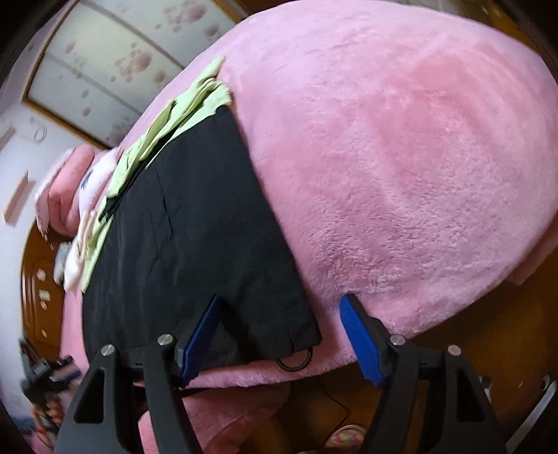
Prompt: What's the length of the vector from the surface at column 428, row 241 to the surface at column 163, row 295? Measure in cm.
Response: Roughly 16.6 cm.

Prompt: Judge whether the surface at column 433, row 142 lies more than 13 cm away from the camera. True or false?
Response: false

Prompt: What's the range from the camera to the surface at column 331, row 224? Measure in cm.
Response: The surface at column 331, row 224 sits about 9.6 cm away.

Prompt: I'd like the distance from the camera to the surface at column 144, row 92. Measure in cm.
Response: 145.5 cm or so.

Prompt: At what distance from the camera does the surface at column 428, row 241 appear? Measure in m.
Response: It's 0.073 m away.

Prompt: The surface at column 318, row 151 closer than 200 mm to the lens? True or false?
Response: true

